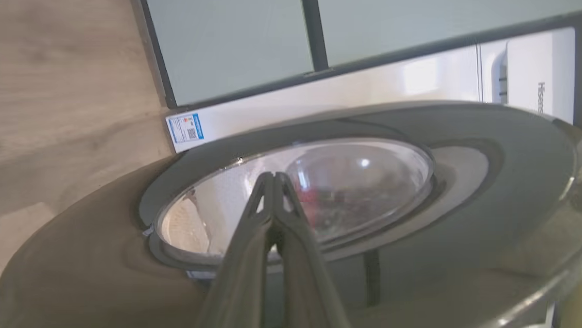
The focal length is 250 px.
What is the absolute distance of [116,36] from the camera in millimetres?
596

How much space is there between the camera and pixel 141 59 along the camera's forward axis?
662 millimetres

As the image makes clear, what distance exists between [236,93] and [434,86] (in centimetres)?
38.6

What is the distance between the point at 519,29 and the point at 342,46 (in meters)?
0.25

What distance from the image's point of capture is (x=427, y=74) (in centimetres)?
40.0

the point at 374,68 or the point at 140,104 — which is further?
the point at 140,104

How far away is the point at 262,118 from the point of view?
1.788 feet

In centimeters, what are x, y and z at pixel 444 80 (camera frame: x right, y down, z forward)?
(24.1, -13.1, 39.4)

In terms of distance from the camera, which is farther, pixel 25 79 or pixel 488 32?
pixel 25 79

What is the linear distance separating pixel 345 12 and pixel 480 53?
8.53 inches

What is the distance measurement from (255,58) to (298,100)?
130 millimetres

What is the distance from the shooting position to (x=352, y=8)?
1.353 ft

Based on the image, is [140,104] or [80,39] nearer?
[80,39]

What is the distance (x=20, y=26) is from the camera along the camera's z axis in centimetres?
41.7

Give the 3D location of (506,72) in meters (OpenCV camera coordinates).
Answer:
(0.315, -0.133, 0.361)

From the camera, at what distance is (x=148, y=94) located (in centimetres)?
68.0

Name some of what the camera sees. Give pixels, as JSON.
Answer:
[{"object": "washing machine door", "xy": [466, 219]}]

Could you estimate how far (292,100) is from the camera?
19.92 inches
